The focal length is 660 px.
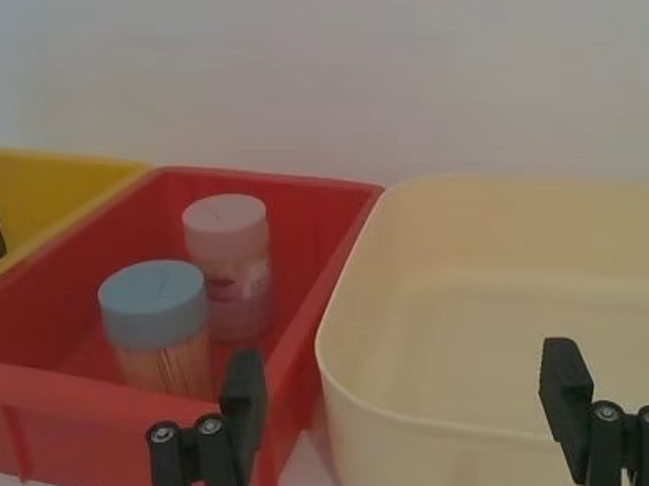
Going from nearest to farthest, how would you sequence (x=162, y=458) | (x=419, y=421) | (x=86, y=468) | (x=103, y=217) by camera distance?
1. (x=162, y=458)
2. (x=419, y=421)
3. (x=86, y=468)
4. (x=103, y=217)

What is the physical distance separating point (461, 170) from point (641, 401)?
0.718ft

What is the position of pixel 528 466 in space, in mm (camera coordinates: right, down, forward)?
(71, 78, 229)

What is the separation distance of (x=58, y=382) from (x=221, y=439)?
0.539 feet

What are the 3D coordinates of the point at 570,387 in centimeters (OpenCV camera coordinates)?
(5.8, 3.4, 15.2)

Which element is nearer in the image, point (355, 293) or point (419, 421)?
point (419, 421)

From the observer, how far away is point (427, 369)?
0.390m

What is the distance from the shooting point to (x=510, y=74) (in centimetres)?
46.2

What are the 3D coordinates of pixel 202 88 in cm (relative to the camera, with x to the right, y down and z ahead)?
(-9.8, -12.5, 53.8)

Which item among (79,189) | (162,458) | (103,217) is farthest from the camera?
(79,189)

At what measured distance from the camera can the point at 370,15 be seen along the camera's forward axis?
0.471 meters

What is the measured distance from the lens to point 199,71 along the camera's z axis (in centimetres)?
53.2

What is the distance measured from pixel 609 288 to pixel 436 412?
0.563 ft

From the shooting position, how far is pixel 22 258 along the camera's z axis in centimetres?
37.9

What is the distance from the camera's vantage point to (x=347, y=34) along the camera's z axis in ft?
1.585

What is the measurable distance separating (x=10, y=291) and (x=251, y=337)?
134 millimetres

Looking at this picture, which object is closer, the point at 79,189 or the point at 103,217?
the point at 103,217

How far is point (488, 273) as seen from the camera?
461mm

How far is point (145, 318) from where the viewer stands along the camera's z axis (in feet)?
1.002

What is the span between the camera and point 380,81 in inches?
19.41

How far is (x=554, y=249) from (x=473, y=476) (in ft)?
0.808

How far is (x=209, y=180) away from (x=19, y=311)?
16.3 centimetres
